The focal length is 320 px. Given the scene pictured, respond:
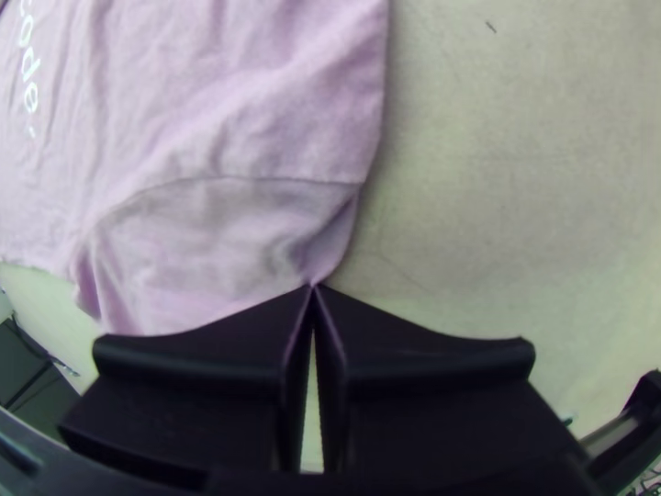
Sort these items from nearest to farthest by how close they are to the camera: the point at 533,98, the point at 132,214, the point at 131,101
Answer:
the point at 533,98 < the point at 131,101 < the point at 132,214

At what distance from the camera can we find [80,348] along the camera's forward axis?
0.796ft

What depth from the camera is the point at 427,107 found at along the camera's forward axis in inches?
3.06

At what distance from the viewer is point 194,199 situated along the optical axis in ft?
0.331

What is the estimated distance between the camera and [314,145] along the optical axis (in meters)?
0.079

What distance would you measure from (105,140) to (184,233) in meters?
0.059

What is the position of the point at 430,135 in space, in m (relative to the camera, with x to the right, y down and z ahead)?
(0.028, -0.031, 0.082)

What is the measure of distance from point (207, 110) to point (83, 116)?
7.8 centimetres

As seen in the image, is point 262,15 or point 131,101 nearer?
point 262,15

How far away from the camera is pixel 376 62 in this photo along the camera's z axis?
2.76 inches

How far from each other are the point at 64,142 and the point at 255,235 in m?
0.124

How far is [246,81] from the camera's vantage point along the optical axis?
0.082 metres

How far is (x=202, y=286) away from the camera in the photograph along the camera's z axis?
0.419 ft

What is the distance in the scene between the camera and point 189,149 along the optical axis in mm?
88

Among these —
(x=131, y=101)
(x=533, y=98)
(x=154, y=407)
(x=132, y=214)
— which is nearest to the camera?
(x=154, y=407)

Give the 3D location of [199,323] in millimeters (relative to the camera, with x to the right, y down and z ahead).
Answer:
(-62, 38, 141)

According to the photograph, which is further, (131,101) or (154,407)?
(131,101)

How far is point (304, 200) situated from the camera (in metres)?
0.090

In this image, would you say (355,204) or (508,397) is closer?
(508,397)

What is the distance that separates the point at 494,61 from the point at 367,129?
42 mm

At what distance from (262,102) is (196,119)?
0.107 ft

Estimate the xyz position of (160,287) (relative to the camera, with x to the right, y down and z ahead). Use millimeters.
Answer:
(-82, 21, 137)

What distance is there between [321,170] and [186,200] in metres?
0.053
